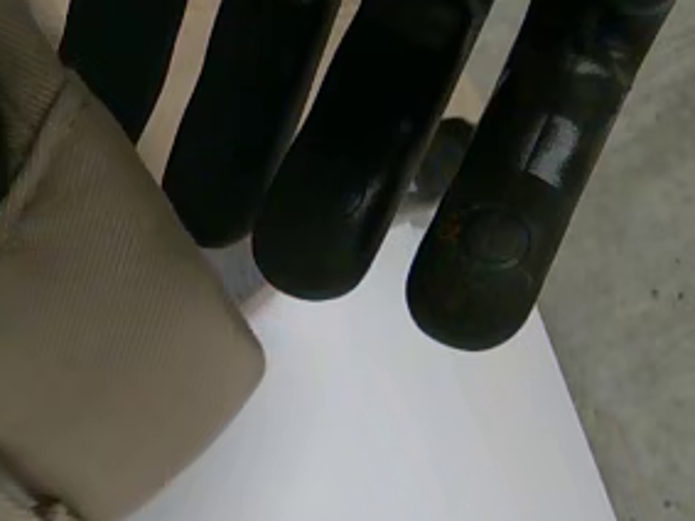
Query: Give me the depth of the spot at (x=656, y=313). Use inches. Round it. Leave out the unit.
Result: 20
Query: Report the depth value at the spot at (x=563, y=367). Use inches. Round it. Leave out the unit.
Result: 21
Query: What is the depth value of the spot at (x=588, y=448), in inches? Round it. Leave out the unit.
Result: 20
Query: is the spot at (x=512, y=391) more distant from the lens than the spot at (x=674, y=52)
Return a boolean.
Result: False
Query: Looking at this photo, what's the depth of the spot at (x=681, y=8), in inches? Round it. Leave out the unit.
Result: 22
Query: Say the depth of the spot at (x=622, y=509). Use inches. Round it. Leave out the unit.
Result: 20
